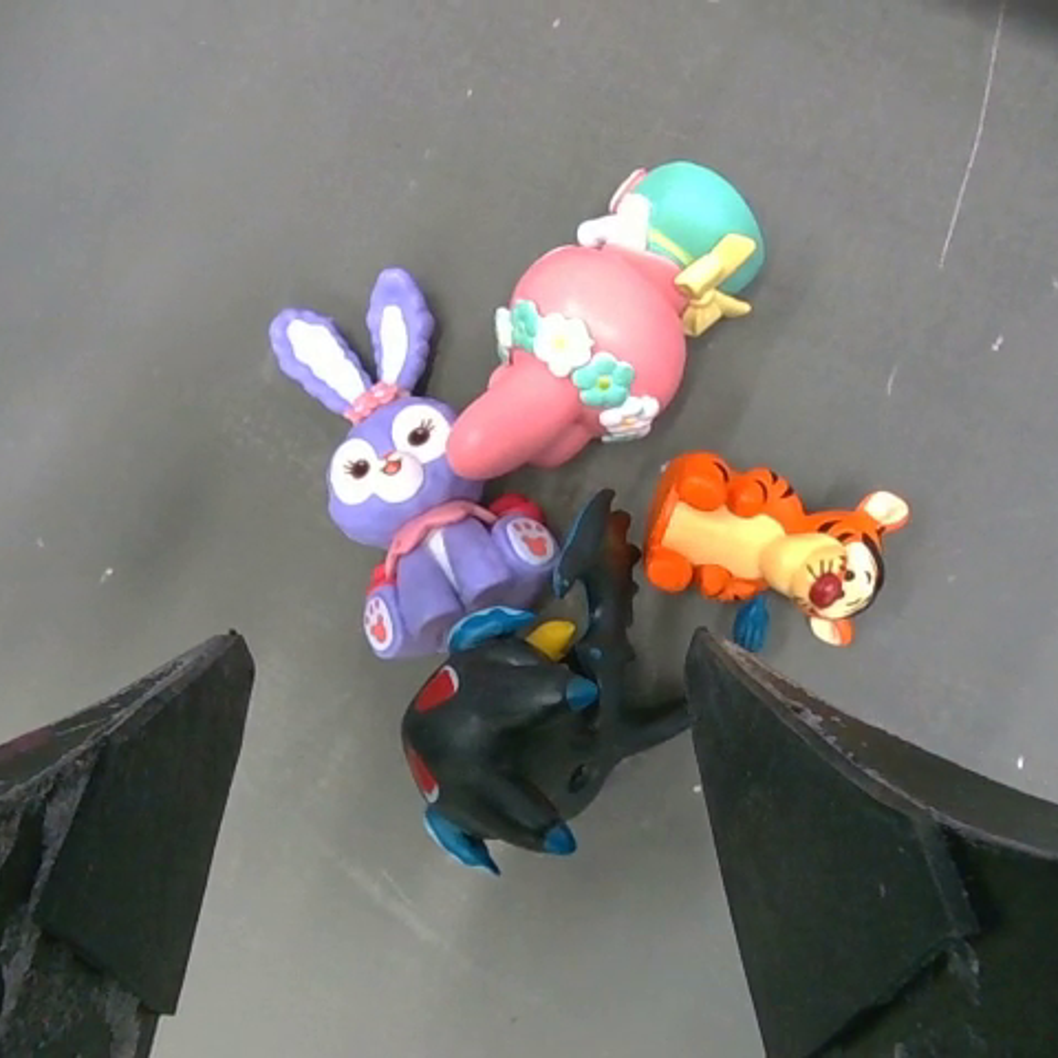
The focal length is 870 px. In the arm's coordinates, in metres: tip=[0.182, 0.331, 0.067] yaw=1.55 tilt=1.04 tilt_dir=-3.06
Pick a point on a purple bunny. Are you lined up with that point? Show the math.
Purple bunny: at (461, 560)
Where the gripper would land if lowered vertically: (480, 655)
Gap right in the picture ≈ -0.006 m
Gap up in the picture ≈ 0.020 m
Picture right, in the arm's axes = (cos(yaw), sin(yaw)) = (cos(1.55), sin(1.55)) = (0.021, 1.000)
Picture up, in the arm's axes = (-sin(yaw), cos(yaw)) = (-1.000, 0.021)
Move = gap right × picture right + gap up × picture up = -0.006 × (0.021, 1.000) + 0.020 × (-1.000, 0.021) = (-0.020, -0.006) m
New position = tip + move = (0.182, 0.331) + (-0.020, -0.006) = (0.162, 0.325) m
Distance to move = √((-0.020)² + (-0.006)²) = 0.021 m
Lined up (within 0.02 m)? 0.021 ≥ 0.02, so no
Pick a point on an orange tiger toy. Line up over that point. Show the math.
Orange tiger toy: at (732, 534)
Where the gripper would land if lowered vertically: (480, 655)
Gap right in the picture ≈ 0.048 m
Gap up in the picture ≈ 0.025 m
Picture right, in the arm's axes = (cos(yaw), sin(yaw)) = (cos(1.55), sin(1.55)) = (0.021, 1.000)
Picture up, in the arm's axes = (-sin(yaw), cos(yaw)) = (-1.000, 0.021)
Move = gap right × picture right + gap up × picture up = 0.048 × (0.021, 1.000) + 0.025 × (-1.000, 0.021) = (-0.024, 0.049) m
New position = tip + move = (0.182, 0.331) + (-0.024, 0.049) = (0.158, 0.380) m
Distance to move = √((-0.024)² + 0.049²) = 0.055 m
Lined up before moving (within 0.02 m)? 0.055 ≥ 0.02, so no
